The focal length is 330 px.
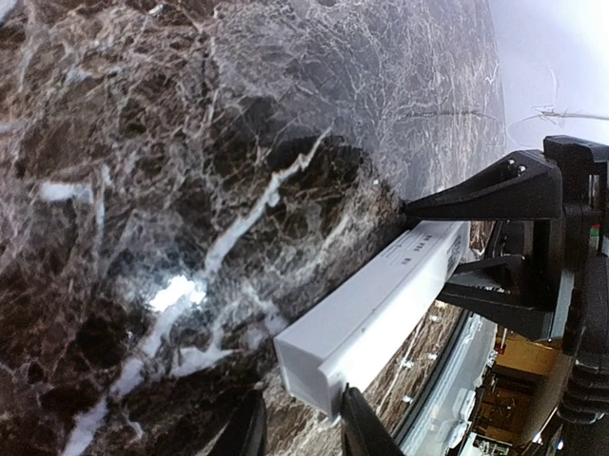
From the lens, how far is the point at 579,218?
0.102 m

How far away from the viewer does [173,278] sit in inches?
2.93

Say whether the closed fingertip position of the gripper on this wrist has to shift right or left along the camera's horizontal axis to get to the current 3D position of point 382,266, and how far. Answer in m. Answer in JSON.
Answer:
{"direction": "right", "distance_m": 0.034}

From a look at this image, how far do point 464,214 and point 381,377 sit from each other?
0.358 ft

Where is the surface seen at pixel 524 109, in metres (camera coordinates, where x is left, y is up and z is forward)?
(-0.454, 0.238, 0.510)

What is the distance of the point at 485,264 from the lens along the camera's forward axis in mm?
174

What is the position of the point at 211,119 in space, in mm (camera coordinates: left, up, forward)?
(21, 27, 76)

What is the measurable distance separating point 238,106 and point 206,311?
0.055m

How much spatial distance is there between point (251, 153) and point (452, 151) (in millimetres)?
199

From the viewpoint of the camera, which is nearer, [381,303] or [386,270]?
[381,303]

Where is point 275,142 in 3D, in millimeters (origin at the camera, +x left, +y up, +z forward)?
(6, 25, 93)

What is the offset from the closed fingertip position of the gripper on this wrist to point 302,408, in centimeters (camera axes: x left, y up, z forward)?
(0.0, -2.1, 2.9)

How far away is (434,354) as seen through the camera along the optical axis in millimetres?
270

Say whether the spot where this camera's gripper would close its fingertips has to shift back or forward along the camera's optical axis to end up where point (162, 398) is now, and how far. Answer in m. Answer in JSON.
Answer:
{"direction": "back", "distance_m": 0.019}

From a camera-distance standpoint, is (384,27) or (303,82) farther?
(384,27)

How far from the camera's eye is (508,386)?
381.3cm

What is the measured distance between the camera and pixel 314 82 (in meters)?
0.102

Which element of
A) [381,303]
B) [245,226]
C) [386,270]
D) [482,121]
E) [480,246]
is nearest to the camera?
[245,226]

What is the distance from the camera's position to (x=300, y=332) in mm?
102

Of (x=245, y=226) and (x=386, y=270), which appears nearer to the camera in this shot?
(x=245, y=226)

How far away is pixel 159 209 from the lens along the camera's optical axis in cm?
7.0

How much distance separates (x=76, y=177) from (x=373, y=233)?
0.392ft

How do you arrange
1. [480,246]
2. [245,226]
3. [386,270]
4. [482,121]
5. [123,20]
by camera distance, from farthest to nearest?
1. [480,246]
2. [482,121]
3. [386,270]
4. [245,226]
5. [123,20]

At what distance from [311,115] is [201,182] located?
47mm

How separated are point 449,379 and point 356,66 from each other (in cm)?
37.1

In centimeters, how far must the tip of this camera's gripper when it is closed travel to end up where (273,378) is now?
1.7

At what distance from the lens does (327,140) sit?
0.112 metres
